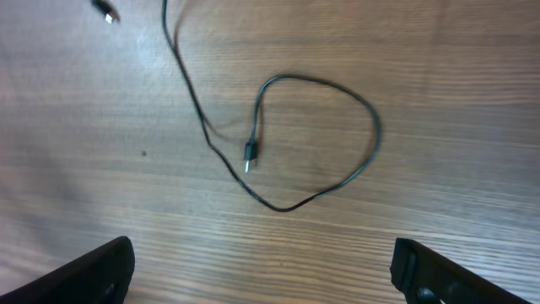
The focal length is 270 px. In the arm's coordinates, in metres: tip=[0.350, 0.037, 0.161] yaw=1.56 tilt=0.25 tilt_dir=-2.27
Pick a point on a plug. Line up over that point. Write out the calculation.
Plug: pixel (250, 152)
Going straight down, the gripper lands at: (303, 140)
Gap right in the picture ≈ -0.050 m
Gap up in the picture ≈ -0.013 m
Picture right, in the arm's axes = (cos(yaw), sin(yaw)) = (cos(1.56), sin(1.56)) = (0.011, 1.000)
Picture up, in the arm's axes = (-sin(yaw), cos(yaw)) = (-1.000, 0.011)
Move = gap right × picture right + gap up × picture up = -0.050 × (0.011, 1.000) + (-0.013) × (-1.000, 0.011) = (0.012, -0.050) m
Target = tip + move = (0.350, 0.037) + (0.012, -0.050) = (0.362, -0.013) m
Length of the move = √(0.012² + (-0.050)²) = 0.051 m
Lined up already (within 0.02 m)? 0.051 ≥ 0.02, so no
